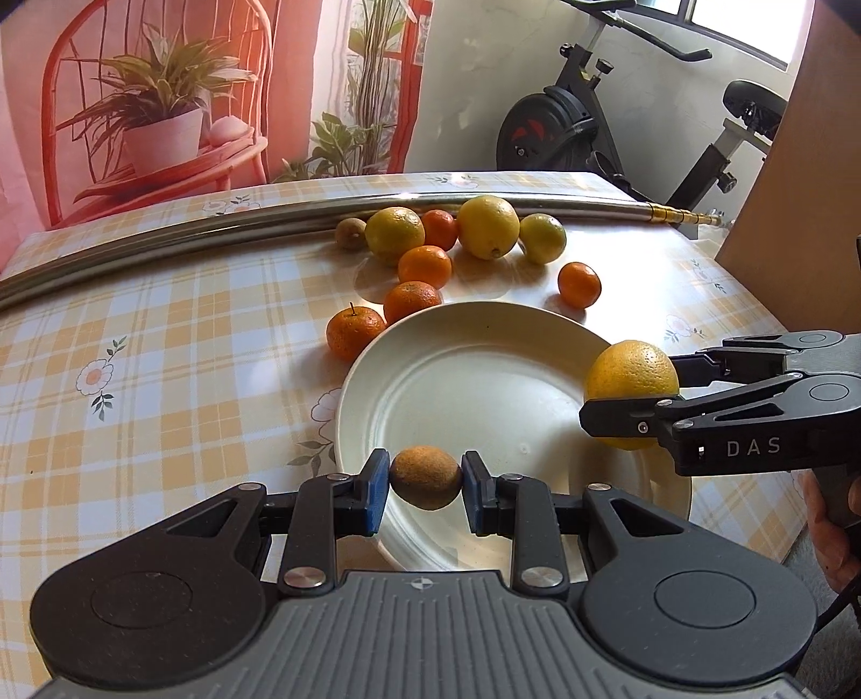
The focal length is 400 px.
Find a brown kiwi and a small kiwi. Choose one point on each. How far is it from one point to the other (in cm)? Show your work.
Brown kiwi: at (425, 477), depth ≈ 13.5 cm
Small kiwi: at (351, 233), depth ≈ 31.1 cm
Difference across the image ≈ 15.7 cm
Depth difference = 31.1 - 13.5 = 17.6 cm
Straight-line distance = sqrt(difference across the image^2 + depth difference^2) = sqrt(15.7^2 + 17.6^2) = 23.6 cm
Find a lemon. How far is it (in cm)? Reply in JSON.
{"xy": [633, 377], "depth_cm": 18.1}
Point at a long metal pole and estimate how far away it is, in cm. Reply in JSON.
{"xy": [216, 229], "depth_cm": 28.9}
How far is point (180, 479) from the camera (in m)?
0.172
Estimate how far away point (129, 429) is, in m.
0.183
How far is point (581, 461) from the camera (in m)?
0.210
